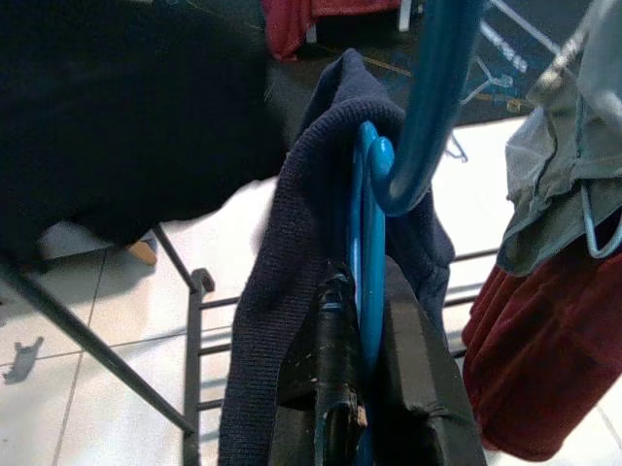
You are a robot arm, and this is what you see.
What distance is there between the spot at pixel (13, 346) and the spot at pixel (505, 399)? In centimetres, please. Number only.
102.5
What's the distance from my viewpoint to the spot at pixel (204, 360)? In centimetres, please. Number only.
85.7
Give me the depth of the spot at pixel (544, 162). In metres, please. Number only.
0.380
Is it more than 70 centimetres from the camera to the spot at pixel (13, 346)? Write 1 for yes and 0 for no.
1
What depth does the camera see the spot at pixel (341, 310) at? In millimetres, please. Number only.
71
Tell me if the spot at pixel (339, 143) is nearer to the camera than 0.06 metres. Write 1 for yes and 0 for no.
0
